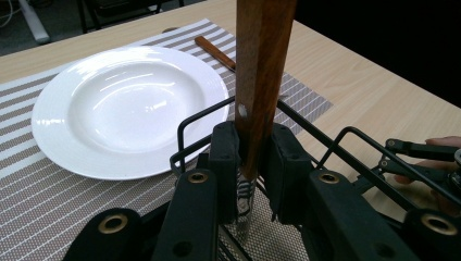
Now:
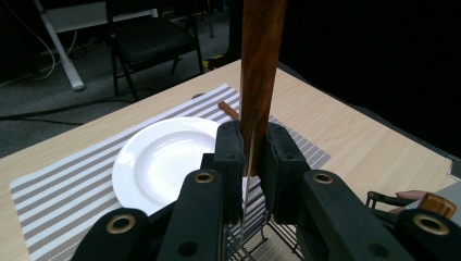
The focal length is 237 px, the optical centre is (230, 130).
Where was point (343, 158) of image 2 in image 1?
[347, 106]
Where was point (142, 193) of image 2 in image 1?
[79, 135]
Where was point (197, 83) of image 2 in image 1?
[170, 16]
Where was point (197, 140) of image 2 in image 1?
[163, 76]
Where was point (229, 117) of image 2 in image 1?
[209, 56]
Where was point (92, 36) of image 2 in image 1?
out of view
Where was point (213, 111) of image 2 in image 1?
[188, 47]
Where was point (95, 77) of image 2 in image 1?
[63, 30]
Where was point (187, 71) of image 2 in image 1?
hidden
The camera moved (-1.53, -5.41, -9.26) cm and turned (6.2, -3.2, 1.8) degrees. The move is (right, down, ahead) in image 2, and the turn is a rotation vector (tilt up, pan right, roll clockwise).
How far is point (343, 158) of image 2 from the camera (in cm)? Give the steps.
In image 1: (347, 106)
Lens distortion: small
Corrected for the turn = (347, 106) rotated by (-6.2, 3.2, -1.8) degrees = (363, 127)
Disparity in y = 127 - 158 = -31 px
Pixels from centre = 127 - 130 = -3 px
Depth = (focal length * move down - pixels from centre * move ahead) / disparity = (237 * (-5.41) - (-3) * (-9.26)) / (-31) = (-1282.17 - 27.78) / (-31) = -1309.95 / (-31) = 42.3 cm
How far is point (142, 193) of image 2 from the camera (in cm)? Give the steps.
In image 1: (79, 135)
Lens distortion: small
Corrected for the turn = (79, 135) rotated by (-6.2, 3.2, -1.8) degrees = (96, 165)
Disparity in x = 96 - 142 = -46 px
Pixels from centre = 96 - 230 = -134 px
Depth = (focal length * move right - pixels from centre * move ahead) / disparity = (237 * (-1.53) - (-134) * (-9.26)) / (-46) = (-362.61 - 1240.84) / (-46) = -1603.45 / (-46) = 34.9 cm
